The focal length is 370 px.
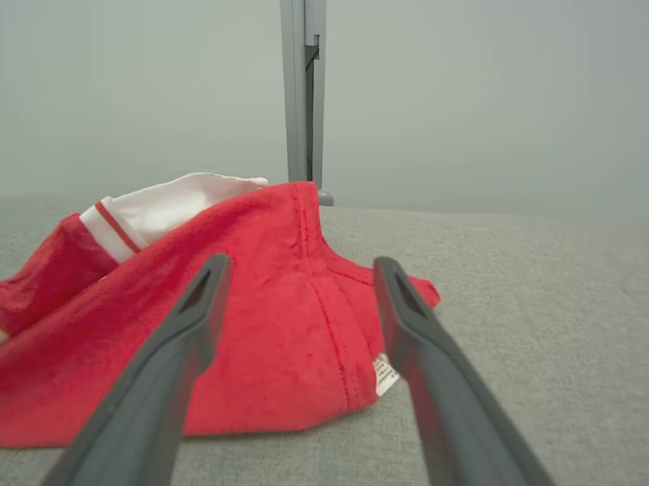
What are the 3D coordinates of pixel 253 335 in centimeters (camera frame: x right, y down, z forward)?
(-3.9, 5.0, 19.6)

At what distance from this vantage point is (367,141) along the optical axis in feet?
2.059

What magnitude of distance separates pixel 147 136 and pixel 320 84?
34.1cm

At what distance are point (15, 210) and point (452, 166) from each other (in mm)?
630

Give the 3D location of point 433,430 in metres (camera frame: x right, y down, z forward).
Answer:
(0.021, 0.035, 0.068)

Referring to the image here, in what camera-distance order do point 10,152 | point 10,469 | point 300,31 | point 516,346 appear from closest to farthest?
point 10,469 → point 516,346 → point 300,31 → point 10,152

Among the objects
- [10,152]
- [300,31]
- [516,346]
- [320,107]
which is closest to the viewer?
[516,346]

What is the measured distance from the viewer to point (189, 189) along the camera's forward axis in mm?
222

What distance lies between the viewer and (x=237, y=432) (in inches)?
6.49

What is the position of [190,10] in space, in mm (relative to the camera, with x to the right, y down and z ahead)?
(-206, -361, 546)

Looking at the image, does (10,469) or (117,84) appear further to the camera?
(117,84)

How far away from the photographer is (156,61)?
59.1 centimetres

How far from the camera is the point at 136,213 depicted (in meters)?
0.194

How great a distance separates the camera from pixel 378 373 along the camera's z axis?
201 millimetres

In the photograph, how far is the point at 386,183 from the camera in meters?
0.667

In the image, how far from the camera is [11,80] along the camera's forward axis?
630 mm

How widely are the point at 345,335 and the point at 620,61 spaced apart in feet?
2.009

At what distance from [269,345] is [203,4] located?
22.36 inches

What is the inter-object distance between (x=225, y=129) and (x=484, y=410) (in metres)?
0.659

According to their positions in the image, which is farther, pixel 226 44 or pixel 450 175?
pixel 450 175

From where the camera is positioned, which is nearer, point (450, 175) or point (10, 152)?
point (450, 175)

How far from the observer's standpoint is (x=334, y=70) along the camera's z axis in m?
0.572

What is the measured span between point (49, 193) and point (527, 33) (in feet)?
3.100
